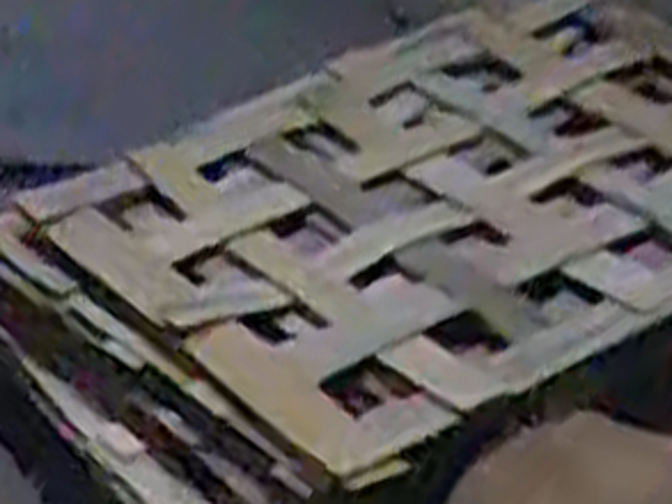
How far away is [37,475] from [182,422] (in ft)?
0.214

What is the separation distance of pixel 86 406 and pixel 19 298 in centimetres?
6.6

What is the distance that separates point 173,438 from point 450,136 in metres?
0.238

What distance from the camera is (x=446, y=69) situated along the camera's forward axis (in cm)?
92.9

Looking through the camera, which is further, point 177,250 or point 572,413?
point 177,250

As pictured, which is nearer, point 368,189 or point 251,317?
point 251,317

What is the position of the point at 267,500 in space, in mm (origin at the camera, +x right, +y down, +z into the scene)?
(-26, 95, 696)

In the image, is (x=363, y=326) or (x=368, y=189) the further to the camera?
(x=368, y=189)

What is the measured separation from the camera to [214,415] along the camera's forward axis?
717 mm

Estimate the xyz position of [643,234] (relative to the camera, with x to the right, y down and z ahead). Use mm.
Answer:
(134, -7, 816)

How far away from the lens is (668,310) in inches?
30.43

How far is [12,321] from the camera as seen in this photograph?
0.775 meters

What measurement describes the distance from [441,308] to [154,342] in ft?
0.394

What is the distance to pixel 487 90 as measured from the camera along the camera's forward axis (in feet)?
2.978

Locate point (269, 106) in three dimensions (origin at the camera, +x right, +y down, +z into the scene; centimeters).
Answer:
(-3.2, -6.9, 87.6)

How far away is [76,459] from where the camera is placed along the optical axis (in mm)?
737

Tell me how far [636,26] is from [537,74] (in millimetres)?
53

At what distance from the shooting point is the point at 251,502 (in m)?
0.700

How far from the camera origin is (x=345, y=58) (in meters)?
0.925

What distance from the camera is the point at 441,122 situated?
0.902 metres

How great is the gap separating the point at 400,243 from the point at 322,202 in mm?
46
